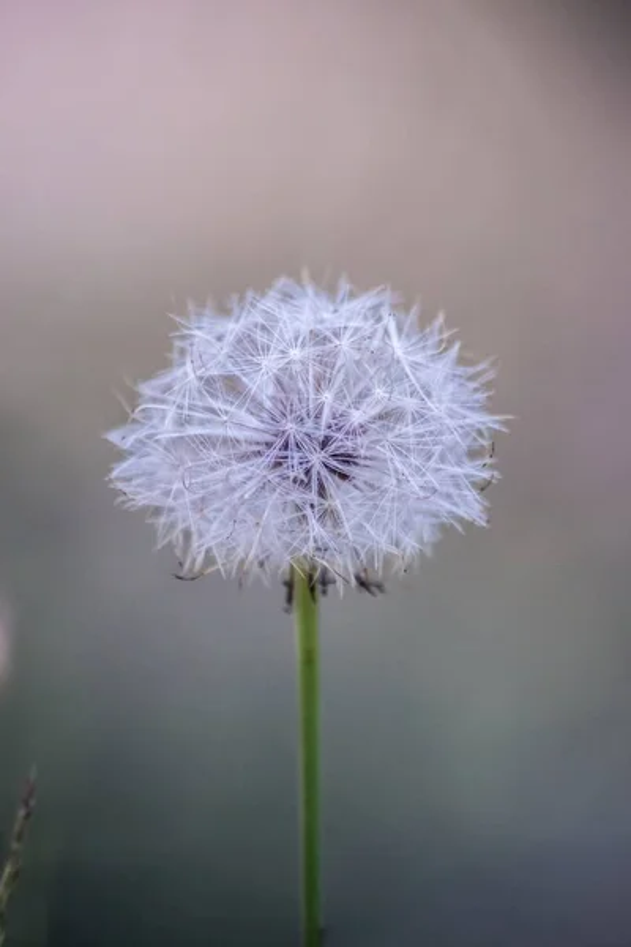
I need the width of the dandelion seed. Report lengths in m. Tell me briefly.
I'd put it at 0.044 m.
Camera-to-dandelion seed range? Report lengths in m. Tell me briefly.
Roughly 0.156 m from the viewpoint.
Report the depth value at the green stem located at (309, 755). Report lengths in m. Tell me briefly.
I'd say 0.149 m.
